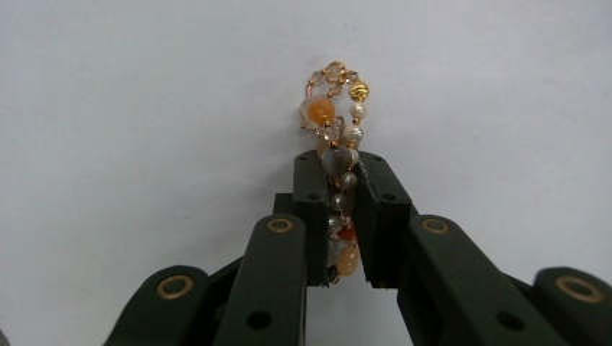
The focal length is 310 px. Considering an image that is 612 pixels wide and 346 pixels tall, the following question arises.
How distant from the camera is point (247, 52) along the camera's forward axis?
10.7 centimetres

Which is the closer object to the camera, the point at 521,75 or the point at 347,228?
the point at 347,228

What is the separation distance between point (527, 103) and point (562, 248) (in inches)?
2.45

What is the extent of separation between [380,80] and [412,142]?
0.084 ft

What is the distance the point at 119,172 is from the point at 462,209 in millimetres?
128

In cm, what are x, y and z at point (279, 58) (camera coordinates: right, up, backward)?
(-0.9, 4.0, -10.8)

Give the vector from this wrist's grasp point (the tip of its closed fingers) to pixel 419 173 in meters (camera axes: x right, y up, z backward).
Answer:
(0.033, 0.002, -0.007)

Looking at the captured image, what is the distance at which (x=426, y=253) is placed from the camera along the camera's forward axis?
2.56 inches

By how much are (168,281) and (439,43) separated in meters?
0.113

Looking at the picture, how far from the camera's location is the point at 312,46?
10.9 centimetres

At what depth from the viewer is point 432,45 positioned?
0.367ft

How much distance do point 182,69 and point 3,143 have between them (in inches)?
2.57

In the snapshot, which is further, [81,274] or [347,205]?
[81,274]

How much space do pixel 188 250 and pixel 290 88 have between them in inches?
2.76

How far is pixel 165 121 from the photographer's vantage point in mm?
108

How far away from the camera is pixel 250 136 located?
111 mm

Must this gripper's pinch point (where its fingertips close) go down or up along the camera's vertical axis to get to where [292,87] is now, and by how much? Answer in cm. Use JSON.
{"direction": "up", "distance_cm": 3.2}

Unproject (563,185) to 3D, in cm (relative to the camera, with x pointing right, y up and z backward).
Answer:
(10.2, -0.5, -12.3)

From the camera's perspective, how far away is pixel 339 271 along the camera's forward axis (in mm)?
98

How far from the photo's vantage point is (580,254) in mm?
128

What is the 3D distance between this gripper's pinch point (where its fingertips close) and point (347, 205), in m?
0.020

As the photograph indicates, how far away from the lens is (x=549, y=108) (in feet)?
0.389

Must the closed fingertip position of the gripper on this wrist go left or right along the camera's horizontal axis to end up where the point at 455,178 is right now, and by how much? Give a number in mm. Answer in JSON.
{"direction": "right", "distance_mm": 47}

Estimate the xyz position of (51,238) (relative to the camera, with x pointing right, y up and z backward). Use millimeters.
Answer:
(-92, -24, -112)
